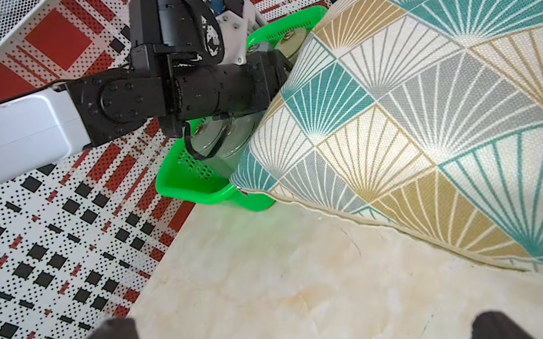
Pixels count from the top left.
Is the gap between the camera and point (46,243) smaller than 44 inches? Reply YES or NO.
YES
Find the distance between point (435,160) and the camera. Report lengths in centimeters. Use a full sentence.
Point (435,160) has a depth from the camera of 23 centimeters.
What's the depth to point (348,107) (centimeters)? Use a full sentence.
Seen from the camera, point (348,107) lies at a depth of 29 centimeters.
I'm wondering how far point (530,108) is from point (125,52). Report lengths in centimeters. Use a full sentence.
Measured point to point, point (125,52) and point (530,108) are 66 centimeters apart.
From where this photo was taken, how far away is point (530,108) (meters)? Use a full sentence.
Relative to the camera, point (530,108) sits at a depth of 0.19 meters.
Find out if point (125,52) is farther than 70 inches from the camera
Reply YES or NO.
NO
